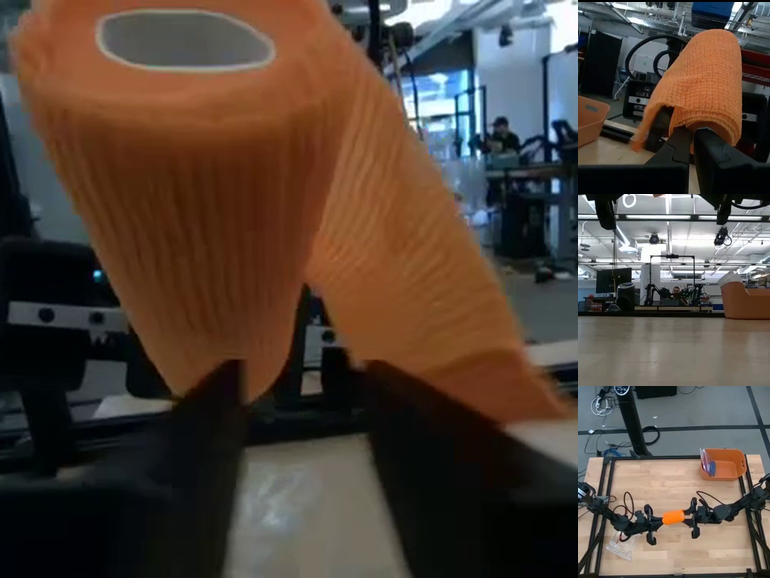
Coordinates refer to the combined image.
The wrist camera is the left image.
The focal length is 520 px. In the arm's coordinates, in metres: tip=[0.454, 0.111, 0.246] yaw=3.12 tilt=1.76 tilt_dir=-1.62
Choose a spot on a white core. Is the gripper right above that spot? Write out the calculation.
White core: pixel (185, 39)
Where the gripper would land: (304, 379)
Offset right in the picture: about -0.012 m
Offset up in the picture: about -0.022 m (as if seen from straight overhead; perspective puts the point's pixel above the landing spot)
Picture right, in the arm's axes = (cos(yaw), sin(yaw)) = (cos(3.12), sin(3.12)) = (-1.000, 0.022)
Picture up, in the arm's axes = (-sin(yaw), cos(yaw)) = (-0.022, -1.000)
Move = offset right * picture right + offset up * picture up = -0.012 * (-1.000, 0.022) + (-0.022) * (-0.022, -1.000) = (0.012, 0.022) m
New position = tip + move = (0.454, 0.111) + (0.012, 0.022) = (0.466, 0.133) m
Length of the move = sqrt(0.012^2 + 0.022^2) = 0.025 m
Lined up (within 0.02 m)? 0.025 >= 0.02, so no
